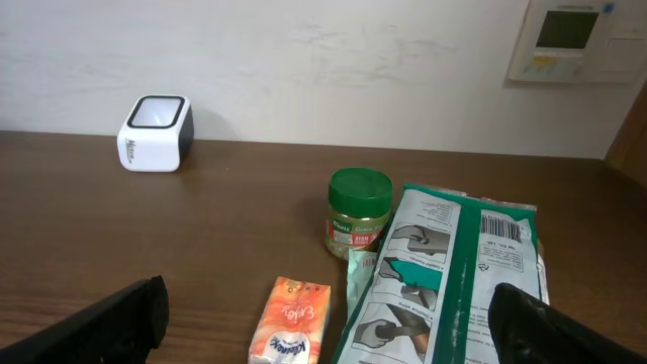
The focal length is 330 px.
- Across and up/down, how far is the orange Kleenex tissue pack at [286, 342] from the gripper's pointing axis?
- You'd move 3 cm to the left and 14 cm down.
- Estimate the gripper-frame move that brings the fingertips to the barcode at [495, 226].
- In the gripper's frame, the offset from the fingertips to the barcode at [495, 226] is 17 cm to the right, 10 cm down and 20 cm forward.
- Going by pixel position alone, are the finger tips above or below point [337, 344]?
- The finger tips appear above point [337, 344] in the image.
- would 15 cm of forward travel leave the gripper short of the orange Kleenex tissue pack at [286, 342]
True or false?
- false
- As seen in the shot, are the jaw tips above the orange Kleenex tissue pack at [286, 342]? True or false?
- True.
